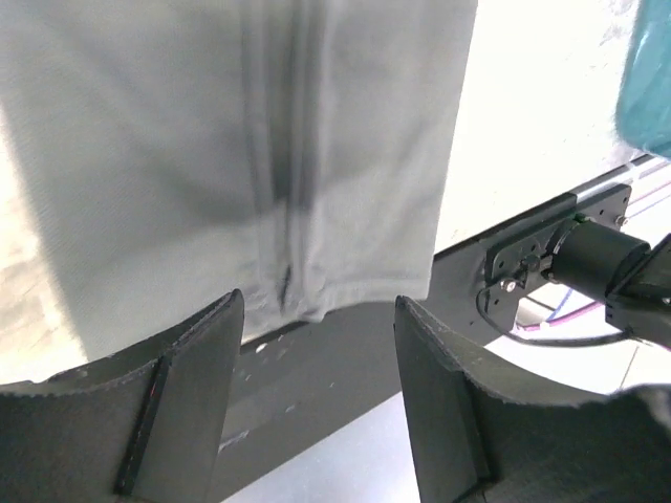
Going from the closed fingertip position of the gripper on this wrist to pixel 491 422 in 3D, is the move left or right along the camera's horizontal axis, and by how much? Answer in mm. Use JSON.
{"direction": "right", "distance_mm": 29}

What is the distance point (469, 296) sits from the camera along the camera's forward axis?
0.35m

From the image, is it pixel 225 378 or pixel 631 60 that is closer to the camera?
pixel 225 378

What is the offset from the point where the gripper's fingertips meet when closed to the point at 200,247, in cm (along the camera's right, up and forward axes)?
(-6.1, 2.1, 5.8)

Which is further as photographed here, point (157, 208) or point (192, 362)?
point (157, 208)

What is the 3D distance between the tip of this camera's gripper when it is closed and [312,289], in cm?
10.9

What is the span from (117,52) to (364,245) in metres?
0.17

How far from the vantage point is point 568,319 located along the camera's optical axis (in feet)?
1.47

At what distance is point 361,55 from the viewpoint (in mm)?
209

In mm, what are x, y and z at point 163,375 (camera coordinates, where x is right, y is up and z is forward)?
(-35, -25, 83)

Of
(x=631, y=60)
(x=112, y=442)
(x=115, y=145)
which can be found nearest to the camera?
(x=112, y=442)

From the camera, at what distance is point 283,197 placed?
22.0 centimetres

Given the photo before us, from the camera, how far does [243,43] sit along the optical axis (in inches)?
7.00

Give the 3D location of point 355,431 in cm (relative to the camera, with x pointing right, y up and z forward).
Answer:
(1.9, -14.9, 34.5)

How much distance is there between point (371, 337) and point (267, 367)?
0.269 feet

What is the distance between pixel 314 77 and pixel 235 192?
69mm

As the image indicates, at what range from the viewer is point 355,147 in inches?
9.09

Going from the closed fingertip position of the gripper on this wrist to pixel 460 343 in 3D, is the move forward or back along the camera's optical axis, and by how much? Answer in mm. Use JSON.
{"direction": "back", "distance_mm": 51}

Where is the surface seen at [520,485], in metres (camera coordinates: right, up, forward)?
(0.026, -0.032, 0.057)

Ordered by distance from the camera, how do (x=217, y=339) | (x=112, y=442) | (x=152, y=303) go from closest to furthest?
(x=112, y=442) < (x=217, y=339) < (x=152, y=303)

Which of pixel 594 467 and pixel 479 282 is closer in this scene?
pixel 594 467

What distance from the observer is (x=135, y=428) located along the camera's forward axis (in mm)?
72

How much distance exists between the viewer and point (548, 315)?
0.44 m

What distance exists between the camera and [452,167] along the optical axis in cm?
27.7

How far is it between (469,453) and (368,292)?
0.22 meters

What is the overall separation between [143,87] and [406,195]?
16.3 cm

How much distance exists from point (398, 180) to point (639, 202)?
358 millimetres
